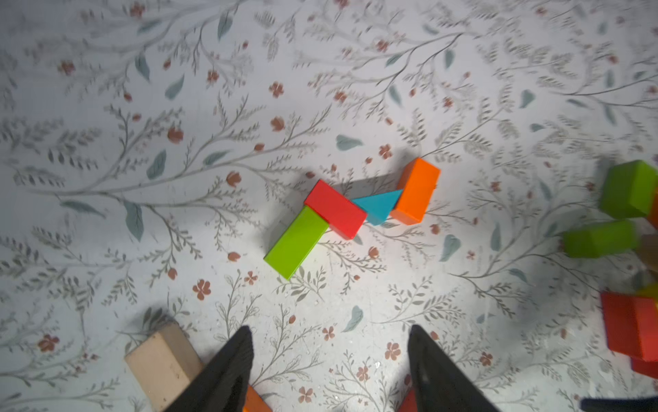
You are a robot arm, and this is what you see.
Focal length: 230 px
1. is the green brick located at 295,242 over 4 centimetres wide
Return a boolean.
False
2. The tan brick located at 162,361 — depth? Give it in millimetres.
~183 millimetres.
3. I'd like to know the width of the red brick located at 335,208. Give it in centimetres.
~2.8 centimetres.
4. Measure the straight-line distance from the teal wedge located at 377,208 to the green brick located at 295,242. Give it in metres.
~0.085 metres.
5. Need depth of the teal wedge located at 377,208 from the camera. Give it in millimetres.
~227 millimetres.
